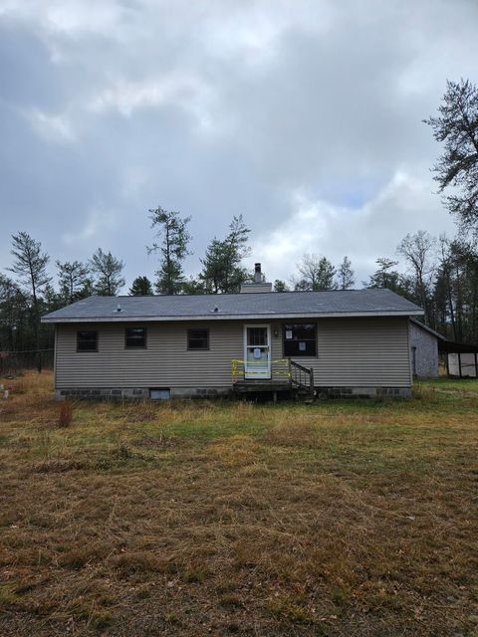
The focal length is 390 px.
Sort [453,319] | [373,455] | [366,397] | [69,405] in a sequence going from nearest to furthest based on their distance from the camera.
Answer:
[373,455]
[69,405]
[366,397]
[453,319]

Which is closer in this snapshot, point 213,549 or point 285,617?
point 285,617

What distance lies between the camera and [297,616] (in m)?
2.40

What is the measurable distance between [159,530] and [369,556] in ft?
5.98

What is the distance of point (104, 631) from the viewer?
7.55 ft

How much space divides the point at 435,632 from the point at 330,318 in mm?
11725

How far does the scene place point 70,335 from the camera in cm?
1473

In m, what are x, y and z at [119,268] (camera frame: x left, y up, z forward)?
(12.96, 5.48, 42.78)

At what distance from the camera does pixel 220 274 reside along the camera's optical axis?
36250mm

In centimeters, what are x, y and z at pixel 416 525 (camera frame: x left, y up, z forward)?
(-164, -191, 363)

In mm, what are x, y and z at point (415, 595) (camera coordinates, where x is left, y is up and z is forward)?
(-1167, -1831, 2594)

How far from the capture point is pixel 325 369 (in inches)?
544

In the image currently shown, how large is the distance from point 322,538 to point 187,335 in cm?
1140

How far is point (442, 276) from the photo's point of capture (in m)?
40.3

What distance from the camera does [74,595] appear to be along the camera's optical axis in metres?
2.63

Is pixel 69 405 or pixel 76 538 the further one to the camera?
pixel 69 405

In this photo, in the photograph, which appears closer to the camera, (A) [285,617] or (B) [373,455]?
(A) [285,617]

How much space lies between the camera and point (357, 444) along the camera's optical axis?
22.5ft

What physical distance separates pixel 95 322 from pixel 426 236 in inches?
1400

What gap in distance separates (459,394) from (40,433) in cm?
1395

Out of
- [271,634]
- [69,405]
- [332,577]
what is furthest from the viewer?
[69,405]

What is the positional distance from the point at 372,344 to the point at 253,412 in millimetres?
5281

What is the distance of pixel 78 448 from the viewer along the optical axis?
6.78 metres
